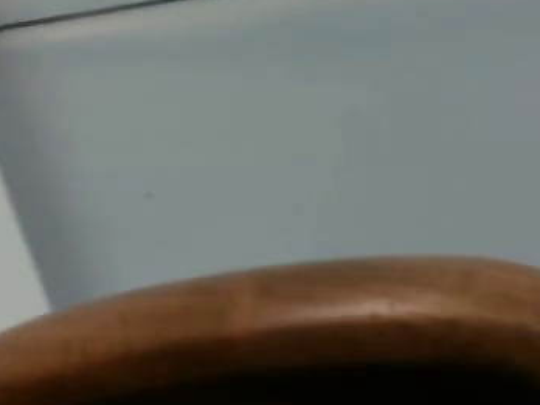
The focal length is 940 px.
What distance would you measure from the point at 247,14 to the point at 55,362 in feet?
1.320

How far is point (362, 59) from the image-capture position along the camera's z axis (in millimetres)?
491

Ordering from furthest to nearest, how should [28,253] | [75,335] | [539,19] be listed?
[28,253], [539,19], [75,335]

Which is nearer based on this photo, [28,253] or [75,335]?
[75,335]

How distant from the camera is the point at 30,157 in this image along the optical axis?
586mm

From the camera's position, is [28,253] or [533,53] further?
[28,253]

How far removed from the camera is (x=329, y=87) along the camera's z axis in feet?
1.638

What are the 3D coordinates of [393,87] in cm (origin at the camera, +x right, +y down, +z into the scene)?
(6.4, -6.0, 49.5)

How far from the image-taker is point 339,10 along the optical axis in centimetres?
48.1

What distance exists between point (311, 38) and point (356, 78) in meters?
0.032

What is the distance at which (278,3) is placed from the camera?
0.485 m

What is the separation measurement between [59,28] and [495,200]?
0.850 ft

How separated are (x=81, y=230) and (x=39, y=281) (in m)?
0.042

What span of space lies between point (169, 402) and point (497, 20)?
404 mm

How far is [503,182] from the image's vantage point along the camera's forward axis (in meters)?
0.508

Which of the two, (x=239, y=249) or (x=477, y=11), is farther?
(x=239, y=249)

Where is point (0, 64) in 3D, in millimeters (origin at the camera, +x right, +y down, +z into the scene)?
(-160, -82, 561)

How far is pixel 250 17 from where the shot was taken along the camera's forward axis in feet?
1.605

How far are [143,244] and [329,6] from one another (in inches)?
7.56

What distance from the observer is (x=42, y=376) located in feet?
0.338

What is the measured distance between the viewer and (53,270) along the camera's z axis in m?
0.621

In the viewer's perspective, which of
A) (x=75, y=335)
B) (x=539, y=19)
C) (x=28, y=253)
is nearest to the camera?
(x=75, y=335)

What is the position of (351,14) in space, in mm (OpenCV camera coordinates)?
(41, -95, 482)
